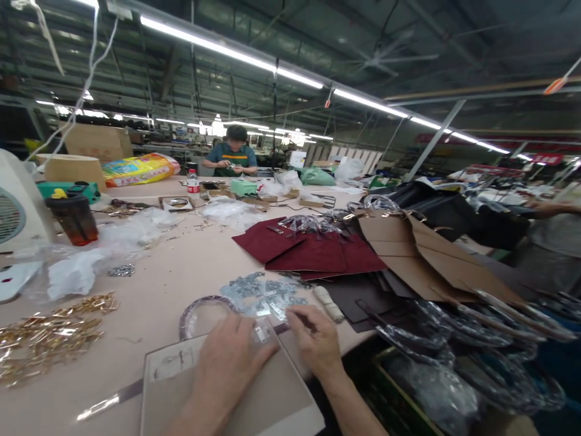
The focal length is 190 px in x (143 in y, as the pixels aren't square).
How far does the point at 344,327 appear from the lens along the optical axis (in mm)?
444

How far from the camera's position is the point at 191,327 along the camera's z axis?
0.34 meters

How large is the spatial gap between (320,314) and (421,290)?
0.29m

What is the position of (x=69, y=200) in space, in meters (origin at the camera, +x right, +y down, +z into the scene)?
(-0.616, -0.064, 0.456)

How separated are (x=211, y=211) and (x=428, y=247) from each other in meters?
0.84

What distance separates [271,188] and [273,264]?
84.3cm

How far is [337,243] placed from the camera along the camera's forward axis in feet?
2.07

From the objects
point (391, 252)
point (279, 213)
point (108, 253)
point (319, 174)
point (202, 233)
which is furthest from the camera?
point (319, 174)

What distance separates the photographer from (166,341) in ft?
1.07

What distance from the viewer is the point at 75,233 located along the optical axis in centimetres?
50.4

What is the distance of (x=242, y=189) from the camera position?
110.8cm

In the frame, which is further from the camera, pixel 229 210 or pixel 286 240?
pixel 229 210

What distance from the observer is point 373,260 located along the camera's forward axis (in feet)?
1.92

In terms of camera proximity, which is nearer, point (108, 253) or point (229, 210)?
point (108, 253)

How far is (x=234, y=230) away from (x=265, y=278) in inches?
13.34

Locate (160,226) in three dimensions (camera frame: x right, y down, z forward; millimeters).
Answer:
(-515, 44, 693)

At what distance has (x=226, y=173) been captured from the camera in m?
1.91

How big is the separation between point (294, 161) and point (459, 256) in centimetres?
220.9

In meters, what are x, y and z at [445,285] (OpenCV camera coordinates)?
(0.390, 0.229, 0.533)

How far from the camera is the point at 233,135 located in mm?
1767

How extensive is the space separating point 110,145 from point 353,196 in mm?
2282

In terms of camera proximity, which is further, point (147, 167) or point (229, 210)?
point (147, 167)

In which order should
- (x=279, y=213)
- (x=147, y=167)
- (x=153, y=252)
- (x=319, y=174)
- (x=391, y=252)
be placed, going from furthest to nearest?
(x=319, y=174) > (x=147, y=167) > (x=279, y=213) > (x=391, y=252) > (x=153, y=252)
